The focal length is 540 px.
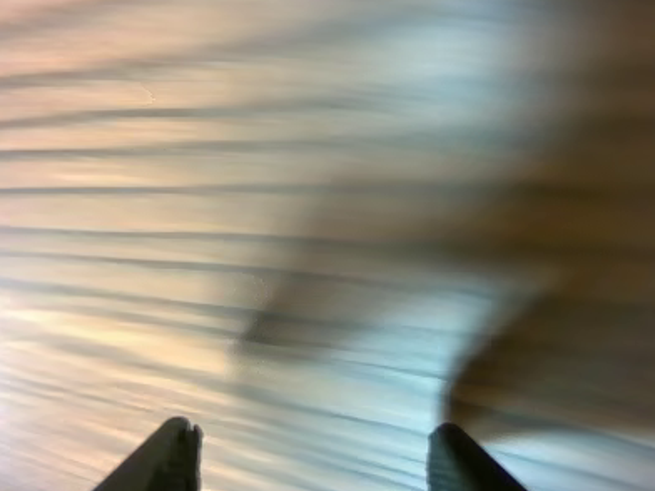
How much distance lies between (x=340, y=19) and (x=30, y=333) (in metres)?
0.113

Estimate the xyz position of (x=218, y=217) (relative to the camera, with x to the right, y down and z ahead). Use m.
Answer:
(-0.020, -0.005, 0.101)

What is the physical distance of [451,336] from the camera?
0.093 metres

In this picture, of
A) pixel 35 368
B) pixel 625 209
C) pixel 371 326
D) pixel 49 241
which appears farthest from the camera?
pixel 35 368

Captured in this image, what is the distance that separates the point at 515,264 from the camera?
8.3 cm

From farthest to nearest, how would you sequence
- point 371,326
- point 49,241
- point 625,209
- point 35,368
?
point 35,368
point 49,241
point 371,326
point 625,209

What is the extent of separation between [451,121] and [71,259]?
0.294 ft

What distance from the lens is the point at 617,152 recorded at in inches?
2.84

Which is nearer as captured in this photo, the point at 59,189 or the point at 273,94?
the point at 273,94

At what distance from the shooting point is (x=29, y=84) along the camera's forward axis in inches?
4.17

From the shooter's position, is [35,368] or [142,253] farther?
[35,368]

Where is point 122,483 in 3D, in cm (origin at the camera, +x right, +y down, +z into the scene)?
(-2.6, 3.0, 6.7)

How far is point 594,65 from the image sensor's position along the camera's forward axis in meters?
0.069

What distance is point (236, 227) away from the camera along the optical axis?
10.1cm

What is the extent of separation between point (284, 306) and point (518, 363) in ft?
0.141

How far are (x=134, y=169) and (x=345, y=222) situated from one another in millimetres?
43

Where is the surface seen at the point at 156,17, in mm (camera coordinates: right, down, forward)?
(-28, -38, 90)

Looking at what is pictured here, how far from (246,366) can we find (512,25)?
0.264 feet

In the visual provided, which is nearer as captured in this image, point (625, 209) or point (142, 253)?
point (625, 209)

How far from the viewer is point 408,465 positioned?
0.354ft

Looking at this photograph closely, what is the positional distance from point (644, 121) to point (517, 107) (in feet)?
0.052

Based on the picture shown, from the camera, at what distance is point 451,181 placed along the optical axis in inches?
3.23

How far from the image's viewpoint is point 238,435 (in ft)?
0.406
